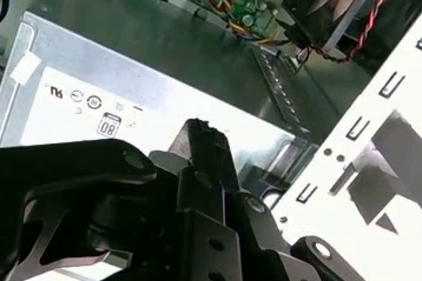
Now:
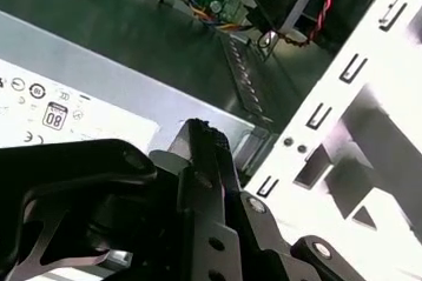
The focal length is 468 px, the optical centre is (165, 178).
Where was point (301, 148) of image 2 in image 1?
[339, 158]
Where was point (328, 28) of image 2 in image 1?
[367, 47]
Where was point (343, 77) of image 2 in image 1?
[382, 92]
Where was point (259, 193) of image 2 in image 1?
[299, 199]
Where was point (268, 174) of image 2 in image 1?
[307, 182]
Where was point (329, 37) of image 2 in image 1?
[368, 54]
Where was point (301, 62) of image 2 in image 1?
[336, 77]
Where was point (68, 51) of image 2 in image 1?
[125, 65]
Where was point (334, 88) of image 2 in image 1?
[373, 103]
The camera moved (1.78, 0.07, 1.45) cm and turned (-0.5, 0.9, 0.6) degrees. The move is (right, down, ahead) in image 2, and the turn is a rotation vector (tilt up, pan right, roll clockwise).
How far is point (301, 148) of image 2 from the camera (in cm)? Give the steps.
In image 1: (339, 158)
Lens distortion: small
Corrected for the turn = (339, 158) rotated by (0.5, -0.9, -0.6) degrees = (331, 152)
Disparity in x = 331 - 301 = 30 px
Pixels from centre = 331 - 165 = 166 px
Depth = (focal length × move right - pixels from centre × move ahead) / disparity = (468 × 1.78 - 166 × 1.45) / 30 = (833.04 - 240.7) / 30 = 592.34 / 30 = 19.7 cm
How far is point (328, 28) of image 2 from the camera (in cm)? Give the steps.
In image 1: (367, 47)
Lens distortion: small
Corrected for the turn = (367, 47) rotated by (0.5, -0.9, -0.6) degrees = (357, 41)
Disparity in x = 357 - 328 = 29 px
Pixels from centre = 357 - 165 = 192 px
Depth = (focal length × move right - pixels from centre × move ahead) / disparity = (468 × 1.78 - 192 × 1.45) / 29 = (833.04 - 278.4) / 29 = 554.64 / 29 = 19.1 cm
